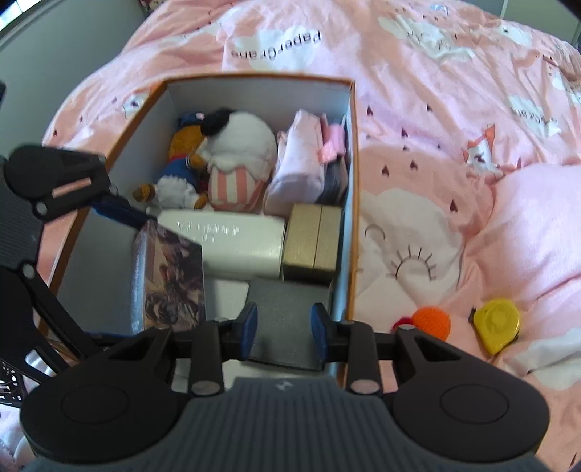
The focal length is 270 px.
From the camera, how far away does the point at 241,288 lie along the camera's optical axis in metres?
0.259

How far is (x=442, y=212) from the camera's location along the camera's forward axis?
264 mm

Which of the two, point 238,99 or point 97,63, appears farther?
point 97,63

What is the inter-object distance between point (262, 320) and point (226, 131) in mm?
181

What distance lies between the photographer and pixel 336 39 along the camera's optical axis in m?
0.350

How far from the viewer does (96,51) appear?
1.024 m

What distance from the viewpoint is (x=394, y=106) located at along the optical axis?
32.8 cm

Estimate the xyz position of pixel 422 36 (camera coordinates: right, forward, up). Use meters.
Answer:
(0.296, 0.401, 0.452)

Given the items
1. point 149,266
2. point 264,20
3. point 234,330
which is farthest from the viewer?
point 264,20

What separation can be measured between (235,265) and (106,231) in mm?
129

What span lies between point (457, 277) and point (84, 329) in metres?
0.377

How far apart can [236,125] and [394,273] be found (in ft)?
0.725

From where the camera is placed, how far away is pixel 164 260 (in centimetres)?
18.2

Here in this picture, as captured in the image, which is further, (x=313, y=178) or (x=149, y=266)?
(x=313, y=178)

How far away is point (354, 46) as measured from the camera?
1.129 ft

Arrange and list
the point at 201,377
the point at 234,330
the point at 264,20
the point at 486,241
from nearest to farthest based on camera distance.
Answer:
the point at 201,377 < the point at 234,330 < the point at 486,241 < the point at 264,20

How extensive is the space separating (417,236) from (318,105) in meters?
0.175

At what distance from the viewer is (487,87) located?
1.119ft

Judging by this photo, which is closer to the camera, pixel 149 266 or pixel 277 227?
pixel 149 266

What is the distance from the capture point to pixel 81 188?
0.137m

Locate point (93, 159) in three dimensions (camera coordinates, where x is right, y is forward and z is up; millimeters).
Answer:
(-137, 152, 61)

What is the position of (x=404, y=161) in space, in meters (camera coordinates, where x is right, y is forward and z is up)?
(0.143, 0.297, 0.102)

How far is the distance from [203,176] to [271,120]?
0.101 m
